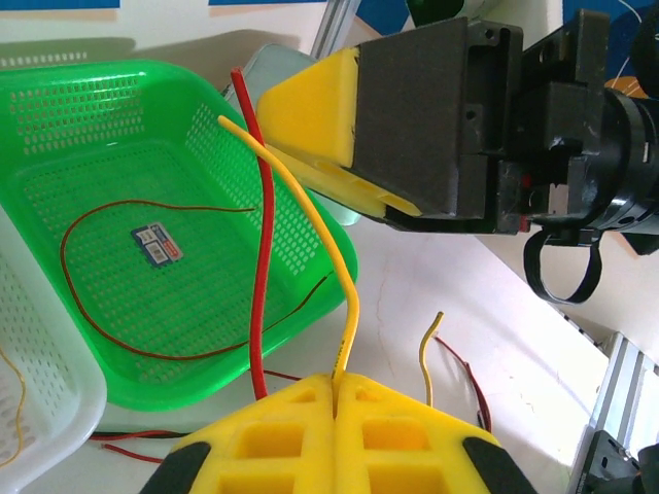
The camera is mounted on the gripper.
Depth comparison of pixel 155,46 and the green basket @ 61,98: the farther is pixel 155,46.
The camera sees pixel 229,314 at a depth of 42.8 centimetres.
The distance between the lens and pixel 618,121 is 14.5 centimetres.
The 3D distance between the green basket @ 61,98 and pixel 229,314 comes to 29.3 centimetres.
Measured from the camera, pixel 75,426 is 23.9 centimetres away.
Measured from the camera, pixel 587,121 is 11.5 centimetres away.
